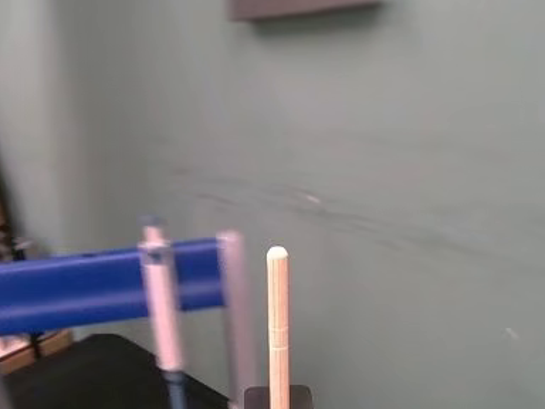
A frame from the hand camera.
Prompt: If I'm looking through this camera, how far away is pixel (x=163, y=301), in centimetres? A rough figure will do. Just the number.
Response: 52

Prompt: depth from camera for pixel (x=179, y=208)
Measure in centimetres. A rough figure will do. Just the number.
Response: 117

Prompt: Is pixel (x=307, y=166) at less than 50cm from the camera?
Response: no

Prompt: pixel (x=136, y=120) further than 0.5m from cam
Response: yes

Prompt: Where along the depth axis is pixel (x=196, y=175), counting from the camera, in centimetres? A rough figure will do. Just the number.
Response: 110

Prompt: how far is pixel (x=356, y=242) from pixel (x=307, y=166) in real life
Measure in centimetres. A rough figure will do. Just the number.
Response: 14

